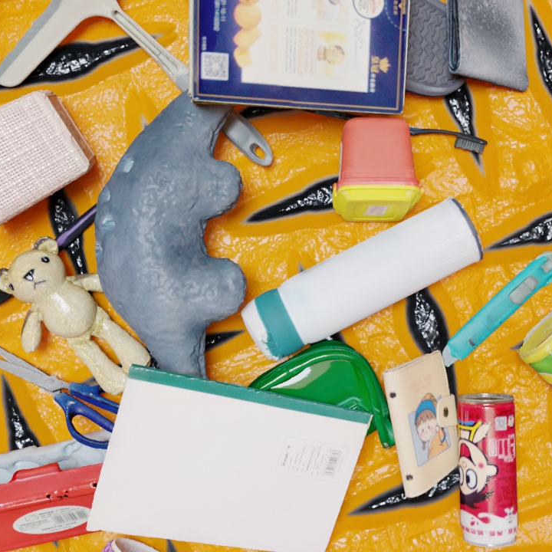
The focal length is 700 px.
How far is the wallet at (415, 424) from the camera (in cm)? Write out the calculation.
Edge pixels: (413, 359), (437, 483)
Real size ≈ 11.7 cm
Apparent size = √((437 − 413)² + (483 − 359)²) = 126 px
Depth = focal length × real size ÷ apparent size = 700 × 11.7 ÷ 126 = 65.0 cm
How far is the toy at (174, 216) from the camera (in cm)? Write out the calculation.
Edge pixels: (183, 91), (194, 375)
Real size ≈ 25.3 cm
Apparent size = √((194 − 183)² + (375 − 91)²) = 284 px
Depth = focal length × real size ÷ apparent size = 700 × 25.3 ÷ 284 = 62.4 cm
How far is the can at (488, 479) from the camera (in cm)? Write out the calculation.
Edge pixels: (486, 393), (489, 547)
Real size ≈ 14.4 cm
Apparent size = √((489 − 486)² + (547 − 393)²) = 154 px
Depth = focal length × real size ÷ apparent size = 700 × 14.4 ÷ 154 = 65.5 cm
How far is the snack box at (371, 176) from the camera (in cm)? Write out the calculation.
Edge pixels: (376, 117), (376, 221)
Real size ≈ 9.6 cm
Apparent size = 221 − 117 = 104 px
Depth = focal length × real size ÷ apparent size = 700 × 9.6 ÷ 104 = 64.6 cm
